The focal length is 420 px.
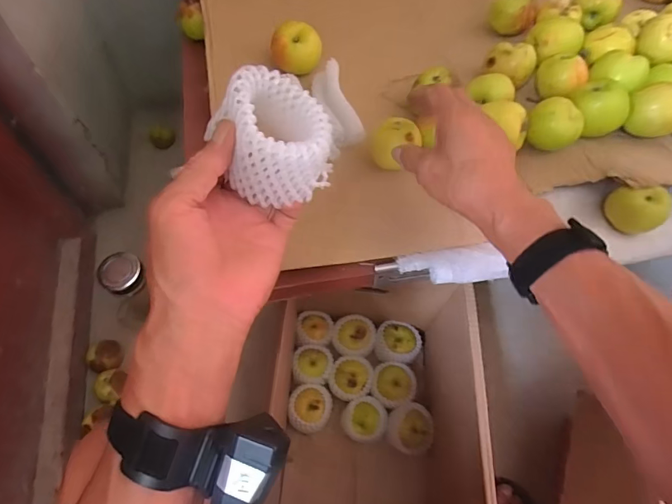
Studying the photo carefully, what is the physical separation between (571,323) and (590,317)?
13 mm

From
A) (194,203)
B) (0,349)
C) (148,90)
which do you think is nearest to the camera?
(194,203)

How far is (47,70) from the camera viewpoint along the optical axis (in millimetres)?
667

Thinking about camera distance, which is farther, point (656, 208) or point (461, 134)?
point (656, 208)

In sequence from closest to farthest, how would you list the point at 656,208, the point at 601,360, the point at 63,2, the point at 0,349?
the point at 601,360
the point at 656,208
the point at 0,349
the point at 63,2

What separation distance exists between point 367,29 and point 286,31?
7.56 inches

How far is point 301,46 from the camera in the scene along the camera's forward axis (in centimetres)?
53.7

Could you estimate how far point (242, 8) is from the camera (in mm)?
613

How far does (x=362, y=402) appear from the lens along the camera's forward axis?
0.720m

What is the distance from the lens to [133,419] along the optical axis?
0.231 m

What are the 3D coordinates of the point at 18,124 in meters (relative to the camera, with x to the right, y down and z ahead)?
(-0.560, -0.225, 0.692)

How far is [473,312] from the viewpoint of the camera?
0.611m

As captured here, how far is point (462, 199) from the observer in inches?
13.77

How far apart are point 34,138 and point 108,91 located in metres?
0.294

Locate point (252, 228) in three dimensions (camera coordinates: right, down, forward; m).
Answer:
(-0.060, -0.016, 0.293)

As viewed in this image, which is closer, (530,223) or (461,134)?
(530,223)

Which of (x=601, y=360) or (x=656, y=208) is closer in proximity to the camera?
(x=601, y=360)

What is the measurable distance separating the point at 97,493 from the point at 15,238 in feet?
1.958

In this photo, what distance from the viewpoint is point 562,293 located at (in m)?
0.295

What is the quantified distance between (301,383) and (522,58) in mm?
595

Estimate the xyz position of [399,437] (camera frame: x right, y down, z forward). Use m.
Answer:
(0.100, 0.300, 0.690)

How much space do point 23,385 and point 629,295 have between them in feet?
2.620

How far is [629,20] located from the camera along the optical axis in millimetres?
611
